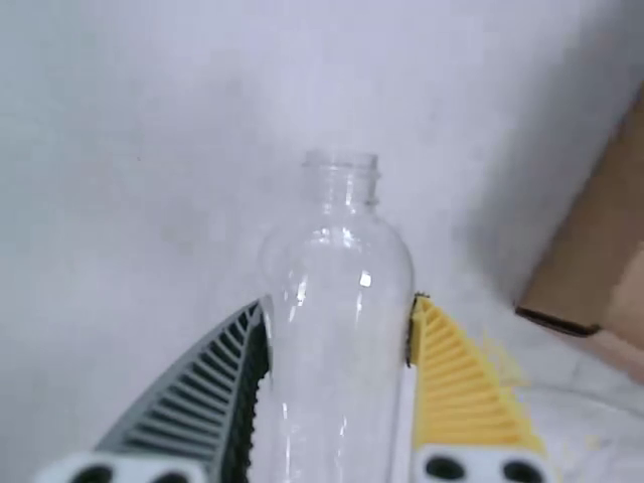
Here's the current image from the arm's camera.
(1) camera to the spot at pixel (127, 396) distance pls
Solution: 17.0 cm
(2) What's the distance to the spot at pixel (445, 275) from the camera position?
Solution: 16.7 cm
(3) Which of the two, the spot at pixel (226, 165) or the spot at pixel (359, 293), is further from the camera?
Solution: the spot at pixel (226, 165)
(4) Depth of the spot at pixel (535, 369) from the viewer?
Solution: 17.5 cm
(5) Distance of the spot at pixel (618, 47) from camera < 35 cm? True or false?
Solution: true
